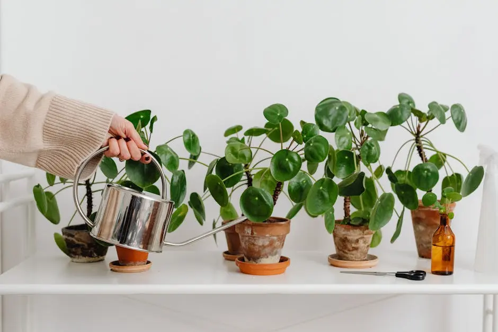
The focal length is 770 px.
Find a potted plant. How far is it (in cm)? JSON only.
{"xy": [125, 178], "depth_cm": 200.5}
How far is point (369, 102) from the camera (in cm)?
217.6
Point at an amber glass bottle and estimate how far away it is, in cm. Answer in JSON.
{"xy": [443, 248], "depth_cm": 184.5}
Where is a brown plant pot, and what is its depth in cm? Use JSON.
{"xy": [426, 227], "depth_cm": 198.1}
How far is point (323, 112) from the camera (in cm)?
172.8
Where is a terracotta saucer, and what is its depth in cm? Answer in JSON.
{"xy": [263, 267], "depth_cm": 181.0}
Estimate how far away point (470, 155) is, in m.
2.18
